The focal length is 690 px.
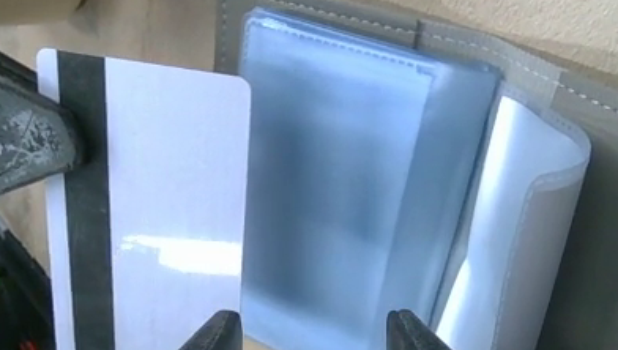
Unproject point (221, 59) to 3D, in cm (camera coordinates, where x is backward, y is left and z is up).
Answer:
(-24.0, 3.0, 3.9)

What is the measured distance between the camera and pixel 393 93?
161mm

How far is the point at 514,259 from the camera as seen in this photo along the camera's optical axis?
147 mm

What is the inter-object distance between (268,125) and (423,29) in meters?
0.047

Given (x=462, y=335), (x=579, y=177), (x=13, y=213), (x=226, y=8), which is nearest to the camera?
(x=579, y=177)

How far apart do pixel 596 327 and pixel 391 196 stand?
0.183ft

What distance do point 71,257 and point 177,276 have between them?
29mm

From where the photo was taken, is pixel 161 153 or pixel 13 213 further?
pixel 13 213

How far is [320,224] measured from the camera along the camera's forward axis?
7.19 inches

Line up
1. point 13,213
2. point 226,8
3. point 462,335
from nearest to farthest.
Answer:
point 462,335, point 226,8, point 13,213

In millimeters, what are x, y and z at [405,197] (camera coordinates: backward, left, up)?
(-165, -23, -6)

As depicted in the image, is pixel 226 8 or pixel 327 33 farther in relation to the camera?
pixel 226 8

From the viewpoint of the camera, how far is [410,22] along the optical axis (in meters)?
0.177

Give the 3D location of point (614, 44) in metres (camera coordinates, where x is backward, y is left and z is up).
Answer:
(-0.138, -0.061, 0.026)

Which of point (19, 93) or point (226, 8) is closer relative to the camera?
point (19, 93)

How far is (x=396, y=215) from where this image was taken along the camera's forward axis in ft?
0.550

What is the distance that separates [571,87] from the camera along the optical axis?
14.6 centimetres

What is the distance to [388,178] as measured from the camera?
0.546ft

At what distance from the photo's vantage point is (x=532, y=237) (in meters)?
0.144

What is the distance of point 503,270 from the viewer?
151mm

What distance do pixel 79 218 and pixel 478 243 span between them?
0.096 m

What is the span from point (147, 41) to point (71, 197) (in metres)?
0.126

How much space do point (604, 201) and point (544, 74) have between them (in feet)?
0.099
